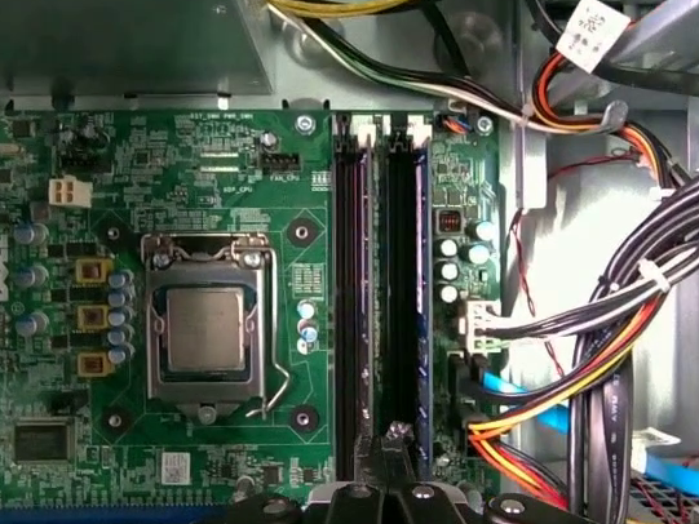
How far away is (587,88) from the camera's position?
175 millimetres

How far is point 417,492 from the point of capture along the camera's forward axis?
10.7 centimetres

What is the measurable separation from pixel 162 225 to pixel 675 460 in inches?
9.66

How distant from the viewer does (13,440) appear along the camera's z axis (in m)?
0.204

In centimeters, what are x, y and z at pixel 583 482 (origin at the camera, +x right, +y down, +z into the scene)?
(7.4, 7.0, 16.2)

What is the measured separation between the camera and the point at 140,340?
20.3 centimetres

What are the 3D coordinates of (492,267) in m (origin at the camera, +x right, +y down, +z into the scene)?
(0.058, 0.002, 0.207)

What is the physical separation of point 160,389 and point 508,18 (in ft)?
0.692

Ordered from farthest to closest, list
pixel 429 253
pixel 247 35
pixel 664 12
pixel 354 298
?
pixel 354 298, pixel 429 253, pixel 247 35, pixel 664 12

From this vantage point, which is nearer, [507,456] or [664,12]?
[664,12]

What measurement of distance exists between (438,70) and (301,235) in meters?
0.092

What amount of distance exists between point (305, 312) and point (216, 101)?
9.5cm

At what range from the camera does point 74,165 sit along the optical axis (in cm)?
20.2

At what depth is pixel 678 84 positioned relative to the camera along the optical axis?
5.72 inches

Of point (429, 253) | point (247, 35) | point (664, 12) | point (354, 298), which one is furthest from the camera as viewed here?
point (354, 298)

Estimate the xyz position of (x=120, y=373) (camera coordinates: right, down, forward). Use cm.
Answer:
(-9.2, 4.5, 20.5)

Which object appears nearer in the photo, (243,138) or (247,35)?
(247,35)

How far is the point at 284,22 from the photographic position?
0.702ft

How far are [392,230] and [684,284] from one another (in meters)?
0.139

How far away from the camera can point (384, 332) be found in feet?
0.674

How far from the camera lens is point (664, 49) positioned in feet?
0.434

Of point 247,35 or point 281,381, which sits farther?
point 281,381

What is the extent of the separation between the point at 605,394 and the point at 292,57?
0.574ft
